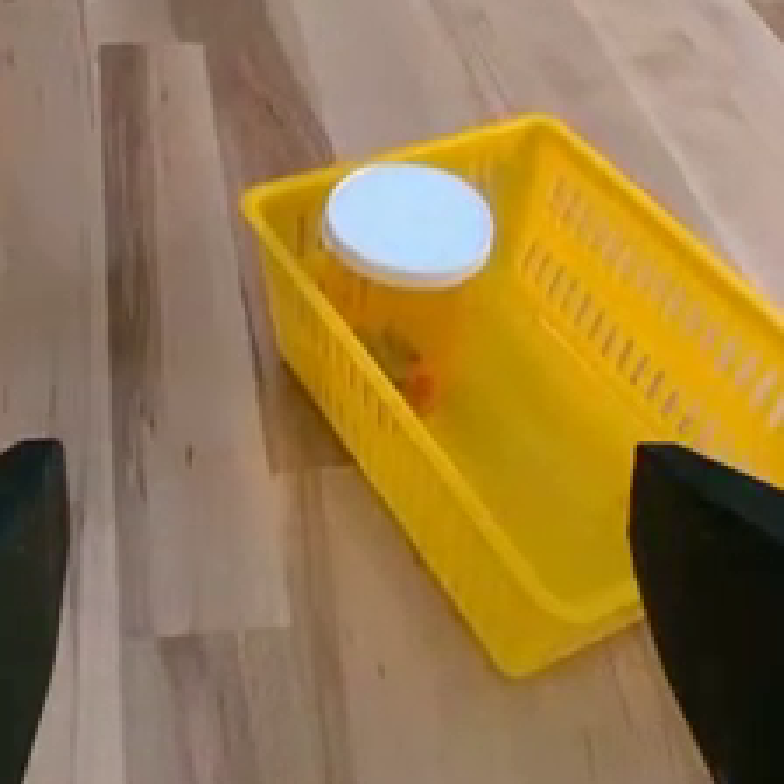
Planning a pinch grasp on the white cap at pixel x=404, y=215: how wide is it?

About 4.4 centimetres

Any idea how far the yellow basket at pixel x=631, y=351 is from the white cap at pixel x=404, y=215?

About 9.5 centimetres

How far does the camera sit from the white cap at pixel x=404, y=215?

About 30.3 centimetres

